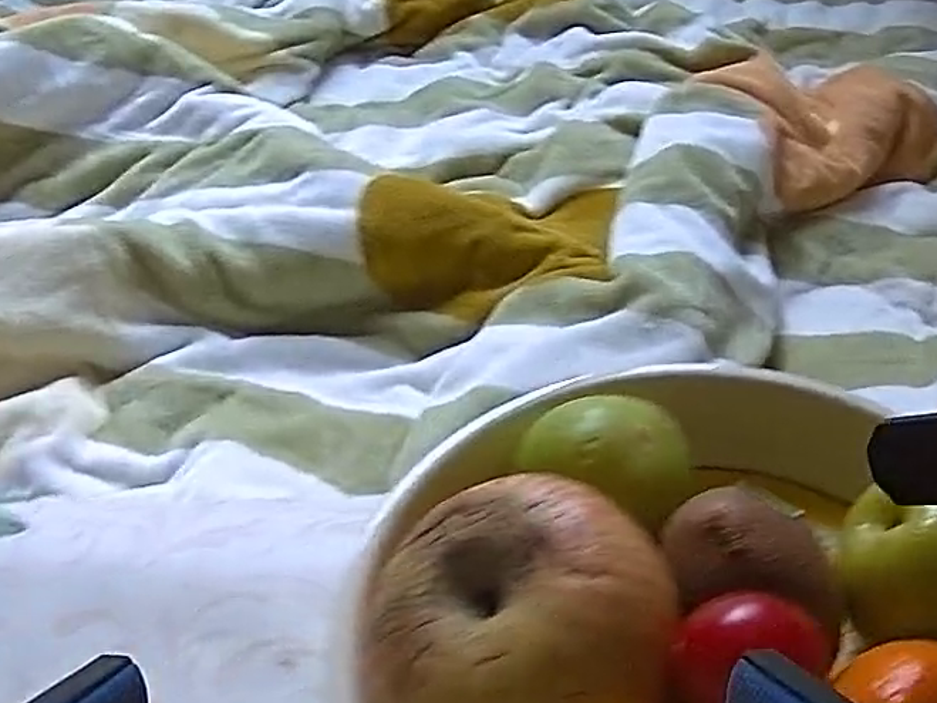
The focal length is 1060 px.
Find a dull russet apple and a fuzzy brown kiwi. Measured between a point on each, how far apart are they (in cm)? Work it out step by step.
Dull russet apple: at (518, 619), depth ~ 20.8 cm
Fuzzy brown kiwi: at (731, 537), depth ~ 22.4 cm
Difference in the image plane ~ 5.0 cm
Depth difference = 22.4 - 20.8 = 1.6 cm
Straight-line distance = sqrt(difference in the image plane**2 + depth difference**2) = sqrt(5.0**2 + 1.6**2) = 5.2 cm
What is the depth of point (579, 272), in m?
0.604
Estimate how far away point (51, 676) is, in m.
0.274
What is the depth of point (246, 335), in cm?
65.6
